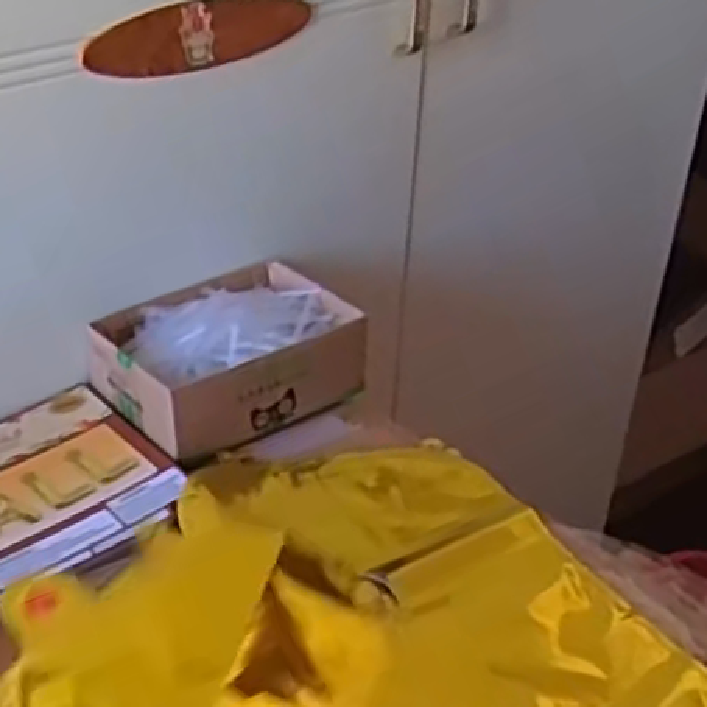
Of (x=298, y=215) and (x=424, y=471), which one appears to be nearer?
(x=424, y=471)

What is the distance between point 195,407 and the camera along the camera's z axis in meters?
0.743

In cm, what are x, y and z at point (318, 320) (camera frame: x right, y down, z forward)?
(-2.8, -2.7, 82.6)

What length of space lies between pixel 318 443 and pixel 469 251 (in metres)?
0.787

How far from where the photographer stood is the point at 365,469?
77.3 centimetres

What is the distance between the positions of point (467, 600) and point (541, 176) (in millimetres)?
892

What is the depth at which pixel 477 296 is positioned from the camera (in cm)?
155.0

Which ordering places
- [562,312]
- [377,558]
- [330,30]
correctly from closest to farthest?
[377,558] < [330,30] < [562,312]

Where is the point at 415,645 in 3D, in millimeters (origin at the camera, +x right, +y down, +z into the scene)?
(37, 179, 645)

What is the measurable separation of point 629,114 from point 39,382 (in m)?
0.869

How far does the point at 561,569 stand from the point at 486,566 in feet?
0.153

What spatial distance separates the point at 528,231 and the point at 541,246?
2.8 centimetres

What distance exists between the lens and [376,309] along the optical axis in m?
1.037

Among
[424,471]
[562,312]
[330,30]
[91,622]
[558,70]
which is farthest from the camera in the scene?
[562,312]

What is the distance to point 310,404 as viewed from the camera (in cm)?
80.8

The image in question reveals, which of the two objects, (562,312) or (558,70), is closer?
(558,70)

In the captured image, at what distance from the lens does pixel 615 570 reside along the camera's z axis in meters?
0.696

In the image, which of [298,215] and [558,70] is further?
[558,70]

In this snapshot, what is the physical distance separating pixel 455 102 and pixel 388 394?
20.22 inches

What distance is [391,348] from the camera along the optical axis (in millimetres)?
1089

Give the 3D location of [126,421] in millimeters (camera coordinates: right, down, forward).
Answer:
(-174, 52, 785)

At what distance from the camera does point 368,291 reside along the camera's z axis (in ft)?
3.360

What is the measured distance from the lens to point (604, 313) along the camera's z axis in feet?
4.925
